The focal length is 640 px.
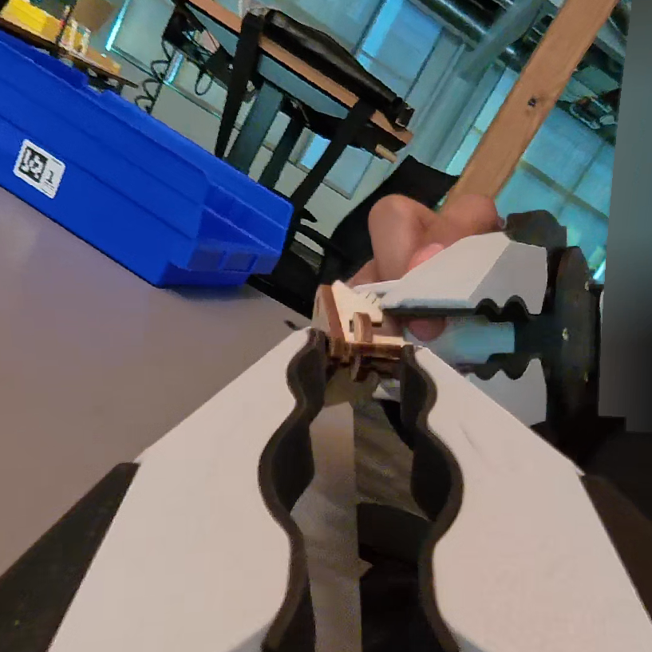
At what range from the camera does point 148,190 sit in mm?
533

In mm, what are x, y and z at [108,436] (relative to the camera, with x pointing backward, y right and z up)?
(-295, -97, -52)

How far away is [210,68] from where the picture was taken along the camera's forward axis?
6.760ft

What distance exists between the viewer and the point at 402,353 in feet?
0.428

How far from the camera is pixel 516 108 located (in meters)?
2.886

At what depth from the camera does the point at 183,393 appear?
38.1cm

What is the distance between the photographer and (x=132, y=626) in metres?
0.070

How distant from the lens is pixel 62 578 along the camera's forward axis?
0.076 metres

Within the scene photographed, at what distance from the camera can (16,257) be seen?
44.2 cm

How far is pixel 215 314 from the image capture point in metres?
0.572
